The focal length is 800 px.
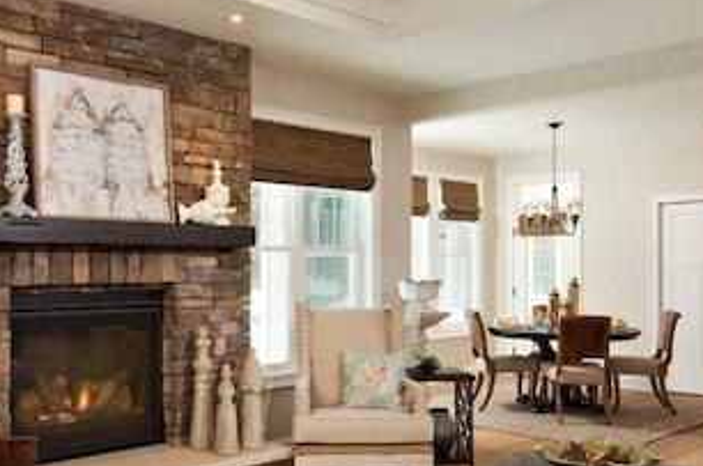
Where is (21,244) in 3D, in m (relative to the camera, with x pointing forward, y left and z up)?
(3.70, 1.54, -0.06)

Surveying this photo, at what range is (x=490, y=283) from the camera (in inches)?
365

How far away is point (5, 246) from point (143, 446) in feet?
4.34

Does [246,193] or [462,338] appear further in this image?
[462,338]

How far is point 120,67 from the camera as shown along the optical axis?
13.5 ft

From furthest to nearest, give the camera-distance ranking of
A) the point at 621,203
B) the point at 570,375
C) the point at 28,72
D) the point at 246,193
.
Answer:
the point at 621,203 → the point at 570,375 → the point at 246,193 → the point at 28,72

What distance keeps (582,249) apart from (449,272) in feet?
4.70

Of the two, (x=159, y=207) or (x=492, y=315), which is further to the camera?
(x=492, y=315)

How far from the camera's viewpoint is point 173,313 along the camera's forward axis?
171 inches

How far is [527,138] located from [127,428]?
17.3 feet

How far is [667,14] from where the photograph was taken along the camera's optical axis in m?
4.20

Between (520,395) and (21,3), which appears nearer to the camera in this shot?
(21,3)

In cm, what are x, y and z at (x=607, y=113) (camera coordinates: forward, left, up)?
(685, -215, 99)

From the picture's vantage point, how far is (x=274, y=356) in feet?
17.4

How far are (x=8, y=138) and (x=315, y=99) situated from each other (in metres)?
2.33

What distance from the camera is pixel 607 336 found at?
6.35 metres

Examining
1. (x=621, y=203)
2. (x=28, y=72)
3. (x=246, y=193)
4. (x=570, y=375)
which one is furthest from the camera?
(x=621, y=203)

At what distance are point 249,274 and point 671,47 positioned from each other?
2783 mm

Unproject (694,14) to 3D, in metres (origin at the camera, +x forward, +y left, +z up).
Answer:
(4.19, -1.75, 1.11)

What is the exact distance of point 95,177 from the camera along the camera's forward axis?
3.92m

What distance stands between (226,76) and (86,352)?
173 centimetres

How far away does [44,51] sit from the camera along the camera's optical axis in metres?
3.83

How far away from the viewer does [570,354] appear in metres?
6.29
